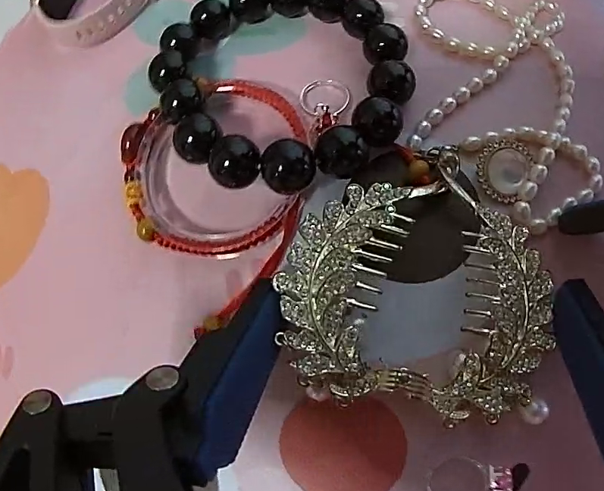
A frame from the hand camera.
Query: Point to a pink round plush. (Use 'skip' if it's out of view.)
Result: skip
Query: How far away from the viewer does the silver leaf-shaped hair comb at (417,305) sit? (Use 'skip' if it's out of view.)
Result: approx. 12.6 cm
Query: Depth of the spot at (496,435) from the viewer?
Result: approx. 11.3 cm
